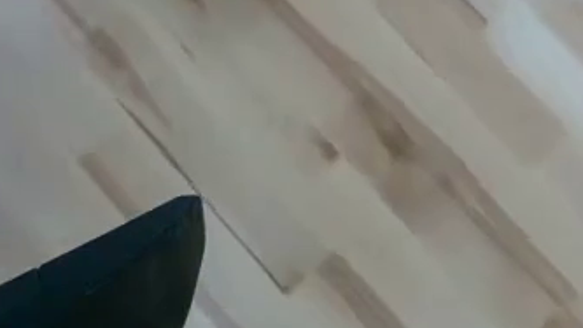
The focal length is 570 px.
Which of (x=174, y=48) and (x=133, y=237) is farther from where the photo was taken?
(x=174, y=48)

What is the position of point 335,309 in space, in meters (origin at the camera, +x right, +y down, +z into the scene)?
(0.029, 0.093, 0.373)

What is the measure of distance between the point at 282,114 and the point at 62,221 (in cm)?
15.5

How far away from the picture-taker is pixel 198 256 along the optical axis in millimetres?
110

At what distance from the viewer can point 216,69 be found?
39.8 centimetres

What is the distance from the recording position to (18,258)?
1.267 feet

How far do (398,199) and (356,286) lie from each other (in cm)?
6.4

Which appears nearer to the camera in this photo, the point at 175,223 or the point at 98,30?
the point at 175,223

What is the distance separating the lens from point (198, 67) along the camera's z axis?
0.399m

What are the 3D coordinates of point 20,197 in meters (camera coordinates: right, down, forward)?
(-0.170, 0.020, 0.391)

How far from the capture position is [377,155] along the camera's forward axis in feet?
1.264

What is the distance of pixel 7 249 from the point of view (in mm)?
387

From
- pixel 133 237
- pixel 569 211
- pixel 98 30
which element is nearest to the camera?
pixel 133 237

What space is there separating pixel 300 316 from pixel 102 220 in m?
0.141

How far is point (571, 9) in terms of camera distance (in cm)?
39.3

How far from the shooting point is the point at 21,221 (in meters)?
0.389

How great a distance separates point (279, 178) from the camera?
1.267 ft

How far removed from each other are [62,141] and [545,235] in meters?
0.328

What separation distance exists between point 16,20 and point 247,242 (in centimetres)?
21.7

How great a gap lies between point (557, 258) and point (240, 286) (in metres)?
0.212

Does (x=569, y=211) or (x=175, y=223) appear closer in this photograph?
(x=175, y=223)

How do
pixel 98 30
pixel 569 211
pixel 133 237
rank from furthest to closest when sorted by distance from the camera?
pixel 98 30
pixel 569 211
pixel 133 237

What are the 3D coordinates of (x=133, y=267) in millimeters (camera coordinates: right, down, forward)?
(-22, 14, 86)
